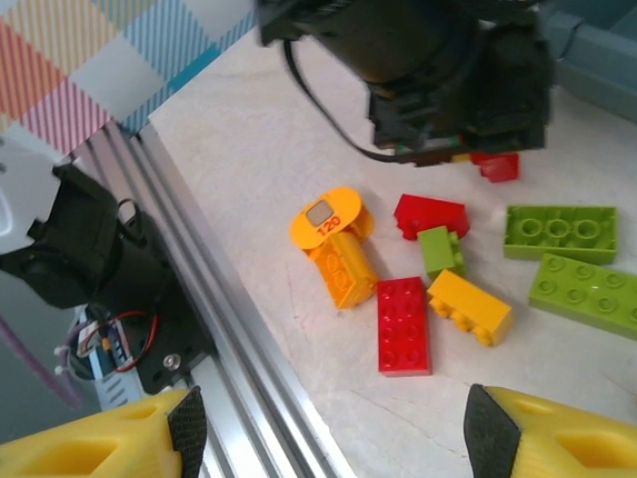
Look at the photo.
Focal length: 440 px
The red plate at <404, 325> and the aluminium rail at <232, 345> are 0.150 m apart.
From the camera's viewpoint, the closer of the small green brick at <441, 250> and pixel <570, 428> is pixel <570, 428>.
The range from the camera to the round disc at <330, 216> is 0.336 m.
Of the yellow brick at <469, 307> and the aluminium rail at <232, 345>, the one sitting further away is the aluminium rail.
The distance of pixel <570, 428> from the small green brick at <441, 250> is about 0.222 m.
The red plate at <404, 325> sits 0.287 m from the camera.
